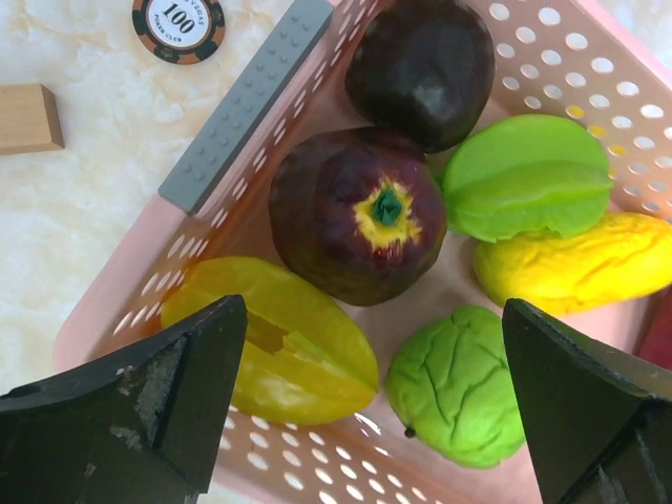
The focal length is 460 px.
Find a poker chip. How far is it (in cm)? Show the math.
Position in the image: (179, 25)
Endpoints: (135, 32), (224, 32)
Size in the image = 224 − 135 = 89 px
Real size ≈ 3.8 cm
Distance from the camera = focal length × real size ÷ size in the image = 460 × 3.8 ÷ 89 = 19.6 cm
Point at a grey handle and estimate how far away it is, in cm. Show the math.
Position in the image: (194, 177)
Endpoints: (230, 89), (265, 113)
Size in the image = √((265 − 230)² + (113 − 89)²) = 42 px
Real size ≈ 1.2 cm
Distance from the camera = focal length × real size ÷ size in the image = 460 × 1.2 ÷ 42 = 13.1 cm
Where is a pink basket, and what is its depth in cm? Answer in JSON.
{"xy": [578, 72], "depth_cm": 19.0}
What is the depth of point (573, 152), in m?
0.204
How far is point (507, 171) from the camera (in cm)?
19.4
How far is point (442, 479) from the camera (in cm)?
24.5
